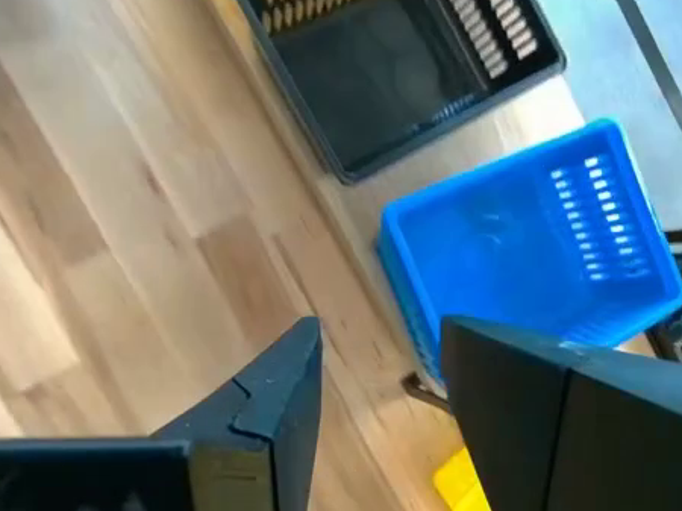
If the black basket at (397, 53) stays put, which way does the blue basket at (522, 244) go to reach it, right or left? left
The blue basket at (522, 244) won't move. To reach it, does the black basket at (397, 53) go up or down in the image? down
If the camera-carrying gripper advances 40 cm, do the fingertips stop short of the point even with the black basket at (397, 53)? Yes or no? No.
